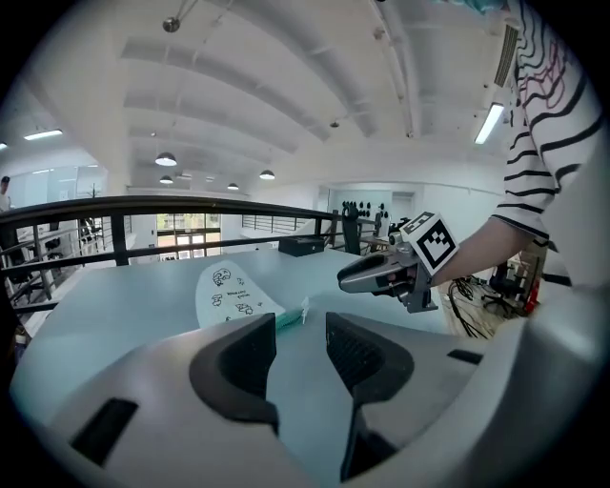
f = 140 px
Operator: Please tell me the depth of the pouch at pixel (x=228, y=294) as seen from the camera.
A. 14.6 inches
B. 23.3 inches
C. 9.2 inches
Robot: C. 9.2 inches
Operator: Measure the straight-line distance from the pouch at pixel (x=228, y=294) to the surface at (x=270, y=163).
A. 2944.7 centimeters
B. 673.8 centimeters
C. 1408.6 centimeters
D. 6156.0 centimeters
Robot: B. 673.8 centimeters
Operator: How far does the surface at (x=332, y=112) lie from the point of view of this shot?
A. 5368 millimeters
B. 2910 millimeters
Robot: B. 2910 millimeters
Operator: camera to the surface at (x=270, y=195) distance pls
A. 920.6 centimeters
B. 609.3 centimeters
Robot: B. 609.3 centimeters
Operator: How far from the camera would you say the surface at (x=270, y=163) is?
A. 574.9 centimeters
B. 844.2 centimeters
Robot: A. 574.9 centimeters
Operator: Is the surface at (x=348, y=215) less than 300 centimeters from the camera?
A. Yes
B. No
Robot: A. Yes
